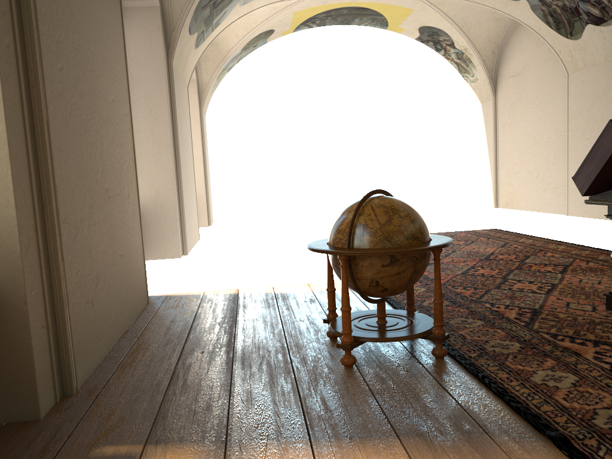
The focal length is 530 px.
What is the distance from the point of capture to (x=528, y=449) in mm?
2968

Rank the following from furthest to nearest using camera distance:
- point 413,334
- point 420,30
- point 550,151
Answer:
point 420,30, point 550,151, point 413,334

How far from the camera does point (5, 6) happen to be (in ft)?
11.7

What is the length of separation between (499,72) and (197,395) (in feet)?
63.6

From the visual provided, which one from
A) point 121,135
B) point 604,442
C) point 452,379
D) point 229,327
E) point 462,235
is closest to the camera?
point 604,442

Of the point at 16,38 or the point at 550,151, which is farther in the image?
the point at 550,151

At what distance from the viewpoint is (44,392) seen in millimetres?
3796

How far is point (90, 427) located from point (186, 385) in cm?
82

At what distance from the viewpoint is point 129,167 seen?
6.66m

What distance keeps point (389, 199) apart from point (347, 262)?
67cm

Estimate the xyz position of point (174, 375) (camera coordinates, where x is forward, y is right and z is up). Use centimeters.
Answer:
(442, -109, -113)

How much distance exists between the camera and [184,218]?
11879mm

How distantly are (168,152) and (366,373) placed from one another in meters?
8.29

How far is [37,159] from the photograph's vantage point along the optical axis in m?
3.91

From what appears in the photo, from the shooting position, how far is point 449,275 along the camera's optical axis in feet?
25.8

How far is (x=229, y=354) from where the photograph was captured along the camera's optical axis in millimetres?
4893

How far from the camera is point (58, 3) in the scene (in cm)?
439

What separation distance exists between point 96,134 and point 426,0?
15.3 meters

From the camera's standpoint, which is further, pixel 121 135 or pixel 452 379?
pixel 121 135

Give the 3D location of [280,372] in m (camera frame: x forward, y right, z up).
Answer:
(4.35, -0.21, -1.09)

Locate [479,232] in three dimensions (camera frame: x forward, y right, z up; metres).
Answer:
(12.99, 4.26, 0.19)

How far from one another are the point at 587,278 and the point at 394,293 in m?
3.97

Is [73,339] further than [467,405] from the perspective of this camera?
Yes
